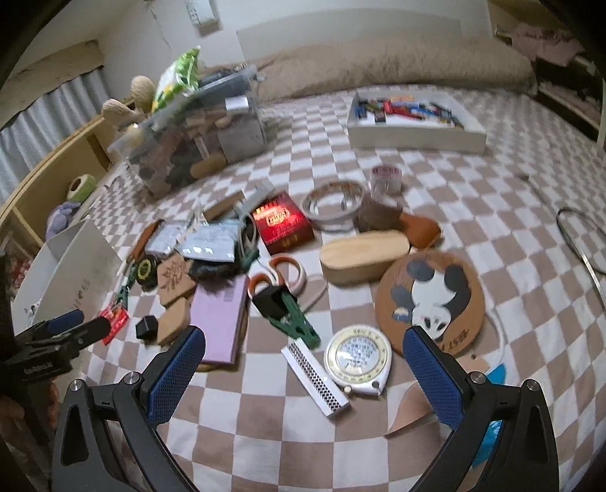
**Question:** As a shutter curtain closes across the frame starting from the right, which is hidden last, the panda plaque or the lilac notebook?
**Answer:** the lilac notebook

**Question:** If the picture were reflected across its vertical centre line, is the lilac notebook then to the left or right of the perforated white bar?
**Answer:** right

